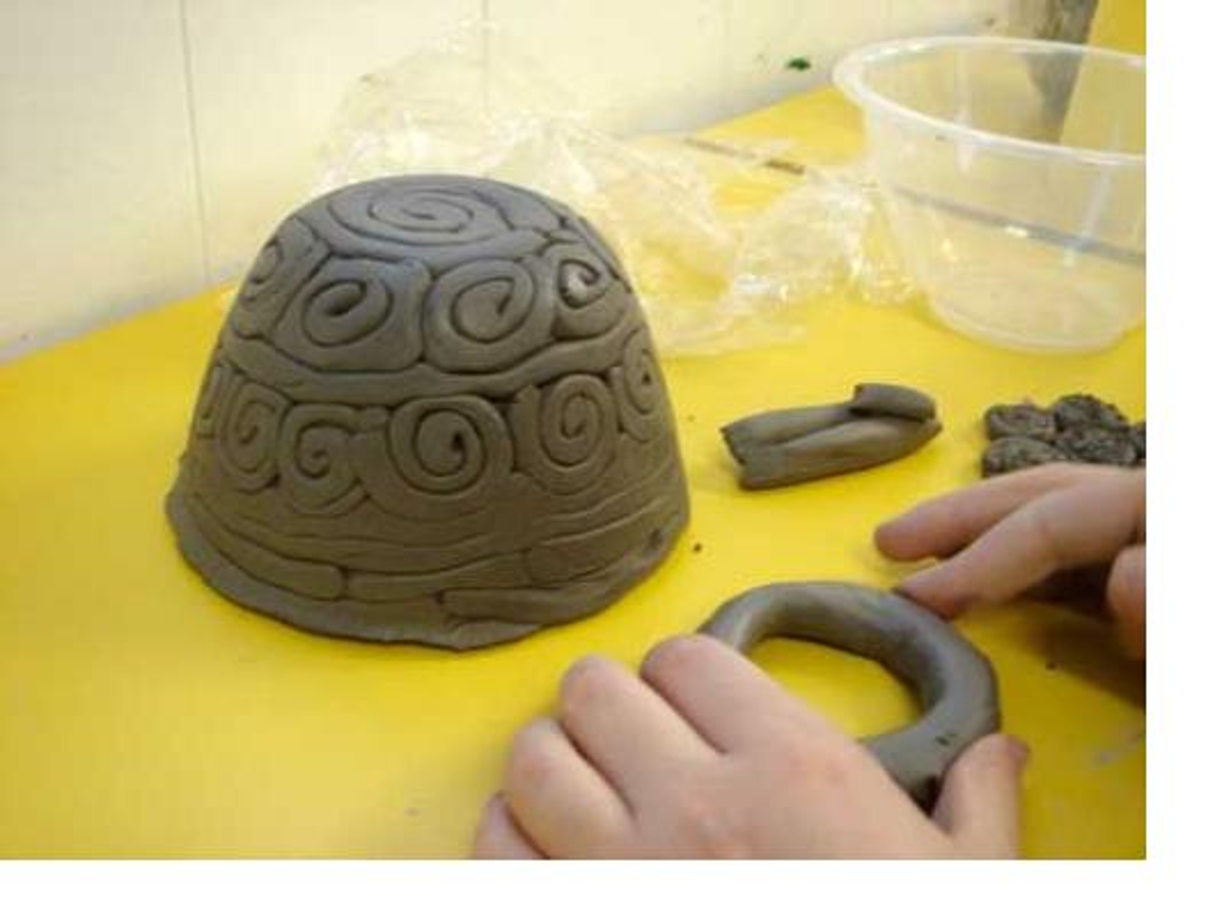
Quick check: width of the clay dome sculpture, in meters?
0.13 m or so.

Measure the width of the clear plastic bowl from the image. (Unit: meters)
Around 0.13 m across.

